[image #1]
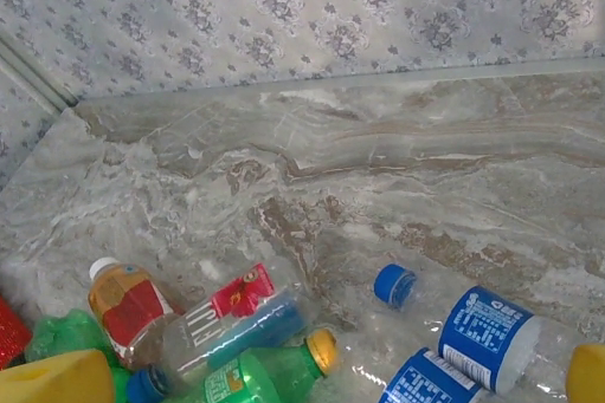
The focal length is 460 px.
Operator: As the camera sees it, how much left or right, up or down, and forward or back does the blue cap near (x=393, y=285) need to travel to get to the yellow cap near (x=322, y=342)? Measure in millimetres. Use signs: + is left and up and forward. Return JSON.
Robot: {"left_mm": 52, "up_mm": -38, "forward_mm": -16}
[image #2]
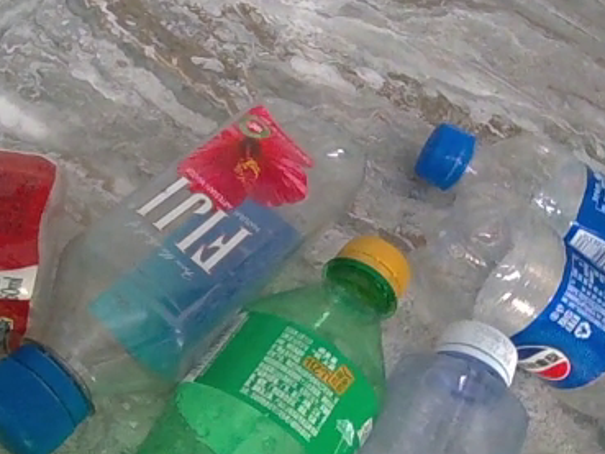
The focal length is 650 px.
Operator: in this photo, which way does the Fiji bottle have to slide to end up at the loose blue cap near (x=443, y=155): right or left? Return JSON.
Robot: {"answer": "right"}
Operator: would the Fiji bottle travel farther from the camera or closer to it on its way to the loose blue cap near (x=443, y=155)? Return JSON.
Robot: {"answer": "farther"}
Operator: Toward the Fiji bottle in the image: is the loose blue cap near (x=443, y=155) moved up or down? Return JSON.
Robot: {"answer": "down"}
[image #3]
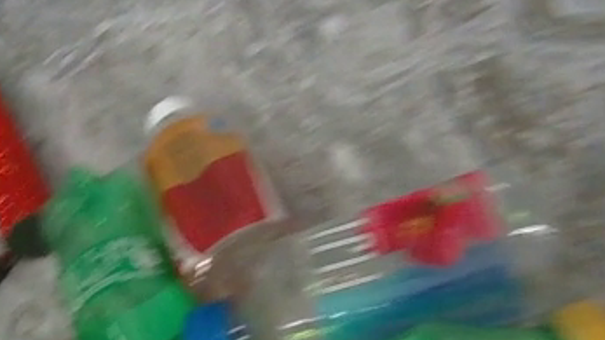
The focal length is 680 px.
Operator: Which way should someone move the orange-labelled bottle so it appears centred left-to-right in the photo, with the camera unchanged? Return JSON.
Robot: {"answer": "right"}
